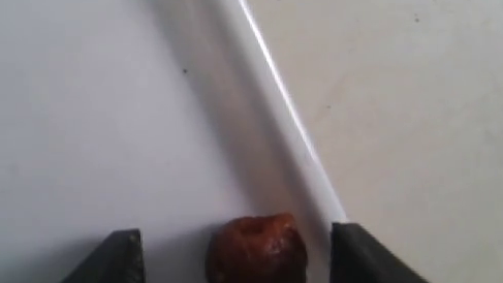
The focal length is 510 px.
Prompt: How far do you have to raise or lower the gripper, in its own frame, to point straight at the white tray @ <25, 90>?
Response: up 0.040 meters

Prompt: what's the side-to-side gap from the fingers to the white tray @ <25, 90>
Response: left 0.046 meters

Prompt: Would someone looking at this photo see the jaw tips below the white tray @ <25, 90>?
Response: yes

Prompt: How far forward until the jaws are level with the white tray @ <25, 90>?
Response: 0.007 meters

